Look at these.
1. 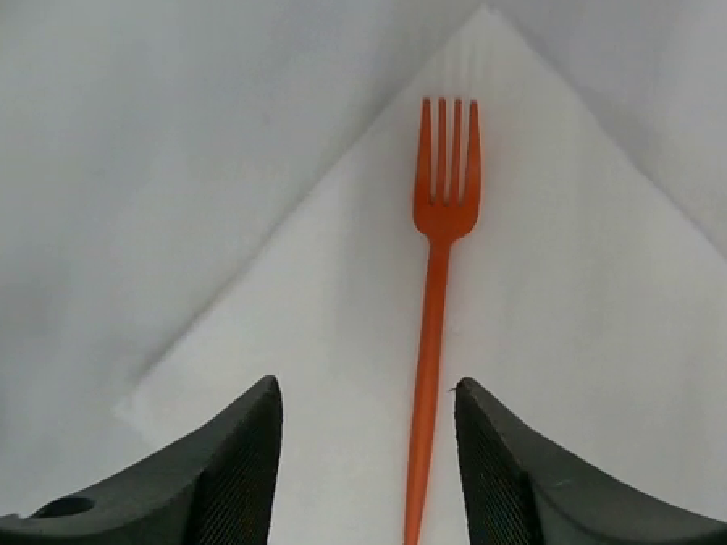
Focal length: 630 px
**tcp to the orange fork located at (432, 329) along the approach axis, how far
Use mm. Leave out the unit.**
66

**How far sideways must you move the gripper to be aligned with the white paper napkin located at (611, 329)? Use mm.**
88 to the right

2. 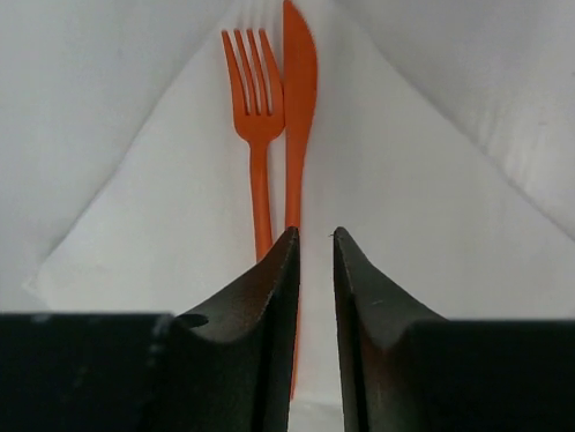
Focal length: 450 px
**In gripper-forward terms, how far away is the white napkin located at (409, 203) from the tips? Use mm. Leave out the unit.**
39

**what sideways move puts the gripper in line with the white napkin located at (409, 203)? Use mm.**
40 to the right

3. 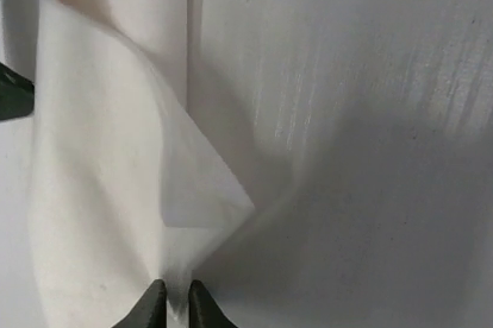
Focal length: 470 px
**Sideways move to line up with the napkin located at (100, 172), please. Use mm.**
26 to the left

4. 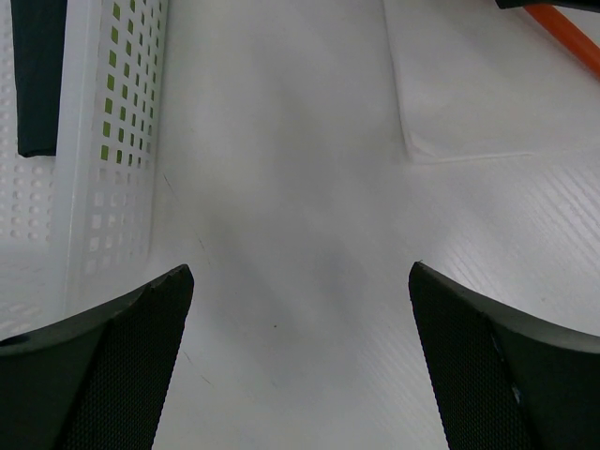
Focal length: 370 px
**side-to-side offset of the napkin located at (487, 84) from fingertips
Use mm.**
102 to the right

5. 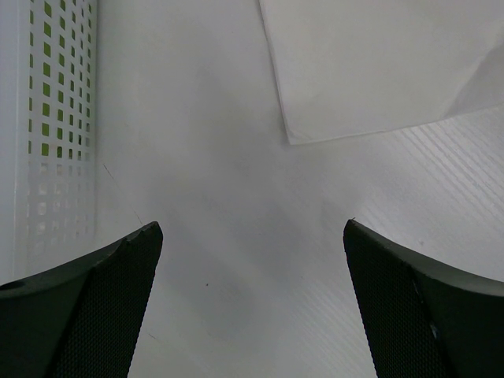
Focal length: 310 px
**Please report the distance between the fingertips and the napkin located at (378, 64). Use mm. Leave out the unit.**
143

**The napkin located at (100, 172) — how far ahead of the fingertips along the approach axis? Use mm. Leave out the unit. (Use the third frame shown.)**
33

